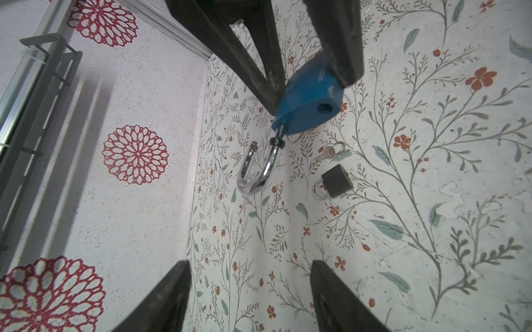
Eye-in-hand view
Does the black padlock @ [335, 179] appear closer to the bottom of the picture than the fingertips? No.
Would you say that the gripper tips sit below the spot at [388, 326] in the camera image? No.
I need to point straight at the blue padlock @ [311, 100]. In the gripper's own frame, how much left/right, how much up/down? The sideways and vertical offset from the gripper's axis to the blue padlock @ [311, 100] is 2.8 centimeters to the right and 7.5 centimeters up.
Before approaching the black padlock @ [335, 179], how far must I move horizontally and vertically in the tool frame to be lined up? It's 11.2 centimeters to the right and 3.5 centimeters down in the gripper's frame.
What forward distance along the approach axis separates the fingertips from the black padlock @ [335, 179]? Approx. 14.3 centimeters.
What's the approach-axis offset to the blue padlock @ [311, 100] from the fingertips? Still 2.2 centimeters.
